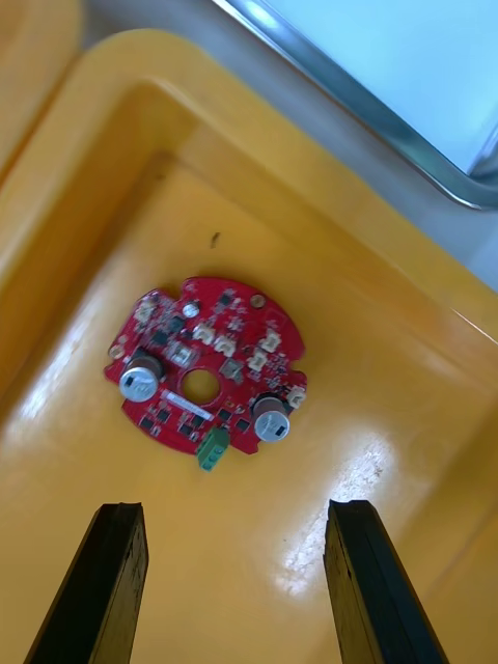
Prompt: in the picture how much farther away point column 337, row 380 is than point column 17, row 305
Reply in plain English.
Response: That's about 6.8 cm.

Prompt: I want to know how far the round red circuit board at column 205, row 376 is from the camera. Reply in plain English.
Response: Around 19.9 cm.

Prompt: Between point column 443, row 554 and point column 43, row 227, which is at greater depth? Reply in plain English.
Response: I'd go with point column 443, row 554.

Prompt: Depth reading at point column 160, row 267? Reply in plain English.
Response: About 19.2 cm.

